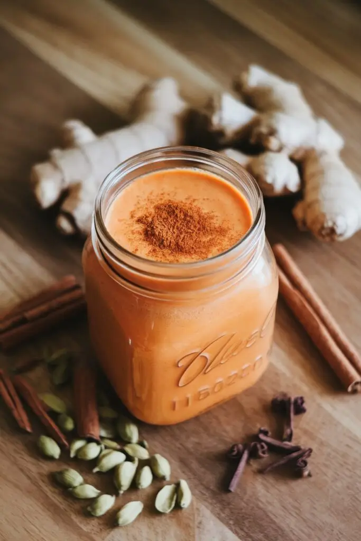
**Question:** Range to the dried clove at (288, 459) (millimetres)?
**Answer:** 453 mm.

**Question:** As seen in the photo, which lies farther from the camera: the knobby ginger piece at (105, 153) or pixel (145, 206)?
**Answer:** The knobby ginger piece at (105, 153).

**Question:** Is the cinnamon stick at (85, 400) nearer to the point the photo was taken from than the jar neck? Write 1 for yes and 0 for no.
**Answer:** 0

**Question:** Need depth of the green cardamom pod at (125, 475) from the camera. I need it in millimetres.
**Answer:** 446 mm.

